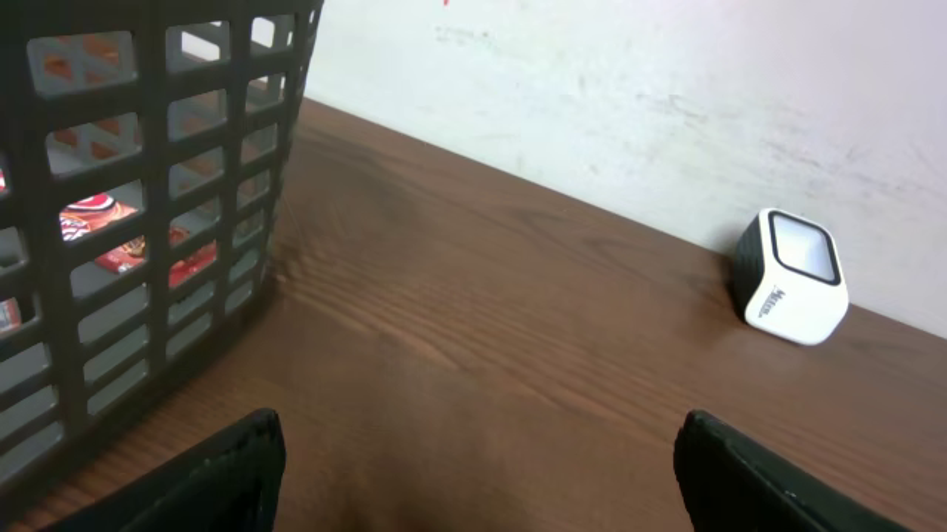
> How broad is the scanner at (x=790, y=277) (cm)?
About 12.4 centimeters.
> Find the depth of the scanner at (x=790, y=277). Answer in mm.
About 455 millimeters.
